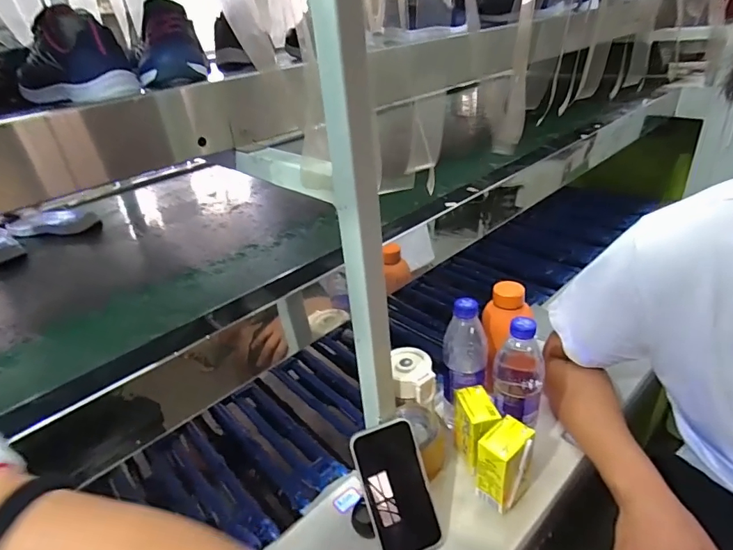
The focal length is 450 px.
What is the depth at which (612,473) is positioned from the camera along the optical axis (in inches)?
23.14

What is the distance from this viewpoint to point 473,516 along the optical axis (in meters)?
0.580

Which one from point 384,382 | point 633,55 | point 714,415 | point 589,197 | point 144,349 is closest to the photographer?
point 144,349

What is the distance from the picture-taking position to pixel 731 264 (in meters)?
0.501

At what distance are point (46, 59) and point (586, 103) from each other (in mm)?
1153

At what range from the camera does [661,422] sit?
826 mm

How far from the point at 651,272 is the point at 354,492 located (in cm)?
48.4

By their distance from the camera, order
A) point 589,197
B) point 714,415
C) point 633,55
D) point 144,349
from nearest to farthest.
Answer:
point 144,349
point 714,415
point 633,55
point 589,197

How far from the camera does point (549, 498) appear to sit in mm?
590

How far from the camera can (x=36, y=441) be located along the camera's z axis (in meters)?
0.433

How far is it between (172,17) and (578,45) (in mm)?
761

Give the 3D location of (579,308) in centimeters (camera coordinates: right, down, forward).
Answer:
(31.2, 5.0, 67.1)

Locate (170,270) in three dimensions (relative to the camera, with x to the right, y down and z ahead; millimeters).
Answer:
(-277, -6, 612)

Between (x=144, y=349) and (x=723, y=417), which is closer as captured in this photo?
(x=144, y=349)

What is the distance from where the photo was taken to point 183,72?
0.501 m

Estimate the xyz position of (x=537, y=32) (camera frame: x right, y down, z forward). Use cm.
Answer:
(31.3, -44.6, 83.5)

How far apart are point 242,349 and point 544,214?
987 millimetres

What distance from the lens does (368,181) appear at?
41.2 cm

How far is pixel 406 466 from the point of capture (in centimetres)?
55.8

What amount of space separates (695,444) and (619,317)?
0.273 meters

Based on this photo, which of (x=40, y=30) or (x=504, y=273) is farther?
(x=504, y=273)

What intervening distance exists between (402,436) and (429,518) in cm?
10.7

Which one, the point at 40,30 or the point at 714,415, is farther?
the point at 714,415
